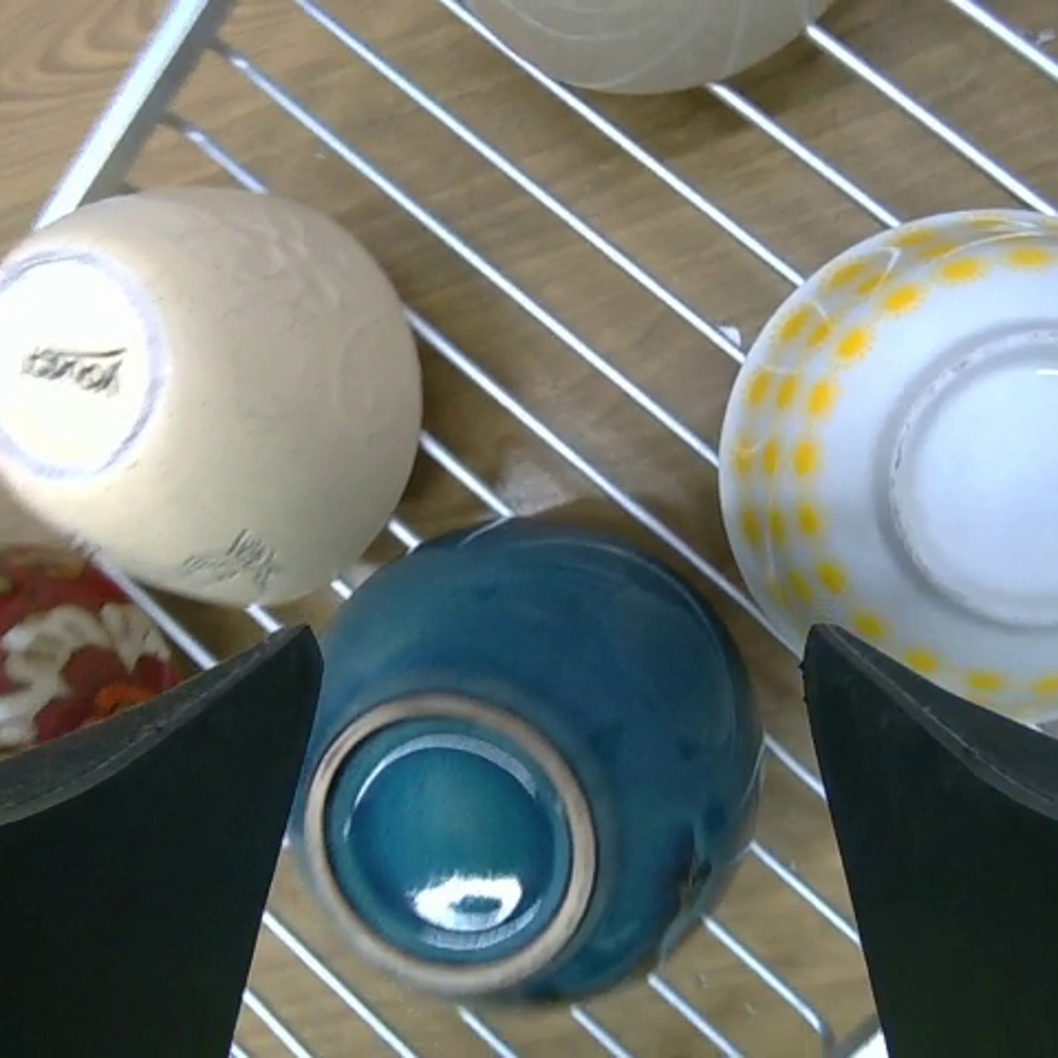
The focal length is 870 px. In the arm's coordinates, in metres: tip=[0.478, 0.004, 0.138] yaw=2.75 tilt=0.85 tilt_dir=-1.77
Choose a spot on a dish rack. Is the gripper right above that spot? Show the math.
Dish rack: pixel (338, 1012)
Spot straight below the gripper: (604, 616)
Gap right in the picture ≈ -0.117 m
Gap up in the picture ≈ -0.156 m
Picture right, in the arm's axes = (cos(yaw), sin(yaw)) = (cos(2.75), sin(2.75)) = (-0.924, 0.382)
Picture up, in the arm's axes = (-sin(yaw), cos(yaw)) = (-0.382, -0.924)
Move = gap right × picture right + gap up × picture up = -0.117 × (-0.924, 0.382) + (-0.156) × (-0.382, -0.924) = (0.168, 0.099) m
Target = tip + move = (0.478, 0.004) + (0.168, 0.099) = (0.646, 0.103) m
Length of the move = √(0.168² + 0.099²) = 0.195 m
Lined up (within 0.02 m)? 0.195 ≥ 0.02, so no
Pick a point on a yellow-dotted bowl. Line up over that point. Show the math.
Yellow-dotted bowl: pixel (995, 450)
Spot straight below the gripper: (604, 616)
Gap right in the picture ≈ 0.075 m
Gap up in the picture ≈ 0.033 m
Picture right, in the arm's axes = (cos(yaw), sin(yaw)) = (cos(2.75), sin(2.75)) = (-0.924, 0.382)
Picture up, in the arm's axes = (-sin(yaw), cos(yaw)) = (-0.382, -0.924)
Move = gap right × picture right + gap up × picture up = 0.075 × (-0.924, 0.382) + 0.033 × (-0.382, -0.924) = (-0.082, -0.002) m
Target = tip + move = (0.478, 0.004) + (-0.082, -0.002) = (0.396, 0.002) m
Length of the move = √((-0.082)² + (-0.002)²) = 0.082 m
Lined up before the move (within 0.02 m)? 0.082 ≥ 0.02, so no
